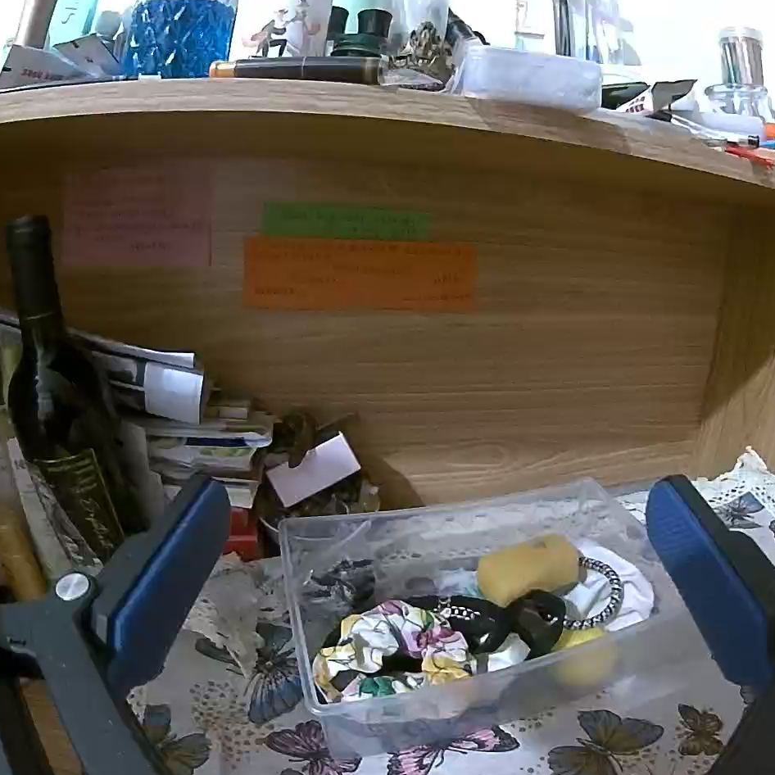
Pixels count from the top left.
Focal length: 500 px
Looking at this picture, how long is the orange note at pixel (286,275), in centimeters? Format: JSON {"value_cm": 20.8}
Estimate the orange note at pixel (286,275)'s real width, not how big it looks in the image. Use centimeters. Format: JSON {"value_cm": 6.0}
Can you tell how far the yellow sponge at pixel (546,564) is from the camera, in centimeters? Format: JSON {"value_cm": 29.6}
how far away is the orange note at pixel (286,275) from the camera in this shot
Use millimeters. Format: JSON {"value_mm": 418}
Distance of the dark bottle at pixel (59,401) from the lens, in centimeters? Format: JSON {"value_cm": 22.2}
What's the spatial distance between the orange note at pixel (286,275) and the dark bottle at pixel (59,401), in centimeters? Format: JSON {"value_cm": 23.0}
